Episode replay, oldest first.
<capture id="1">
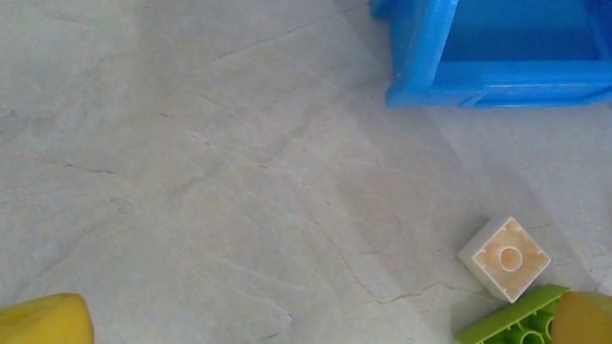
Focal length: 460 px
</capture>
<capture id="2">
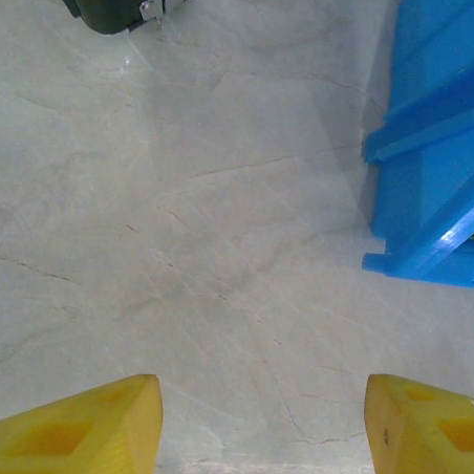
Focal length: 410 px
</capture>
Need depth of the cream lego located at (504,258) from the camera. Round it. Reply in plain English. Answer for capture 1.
The distance between the lens and the cream lego located at (504,258) is 24 centimeters.
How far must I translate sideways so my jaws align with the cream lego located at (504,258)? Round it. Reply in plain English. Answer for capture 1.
The lateral move that lines the hand up with the cream lego located at (504,258) is 10 centimeters right.
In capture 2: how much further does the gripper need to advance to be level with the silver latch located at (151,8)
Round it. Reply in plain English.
Moving straight along its axis, the tool tip reaches the level of the silver latch located at (151,8) after 14 centimeters.
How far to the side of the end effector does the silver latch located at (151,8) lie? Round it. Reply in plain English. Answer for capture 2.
Compared with the fingertips, the silver latch located at (151,8) sits off to the side by 5 centimeters left.
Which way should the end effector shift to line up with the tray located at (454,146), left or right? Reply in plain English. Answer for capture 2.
The tray located at (454,146) lies to the gripper's right.
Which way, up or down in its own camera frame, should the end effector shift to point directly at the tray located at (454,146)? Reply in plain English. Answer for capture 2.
Pointing the TCP at the tray located at (454,146) means moving it in the image up.
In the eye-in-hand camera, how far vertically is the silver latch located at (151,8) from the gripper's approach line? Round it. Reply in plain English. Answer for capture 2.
Viewed through the wrist-mounted camera, the silver latch located at (151,8) is displaced vertically from the gripper's boresight by 9 centimeters up.
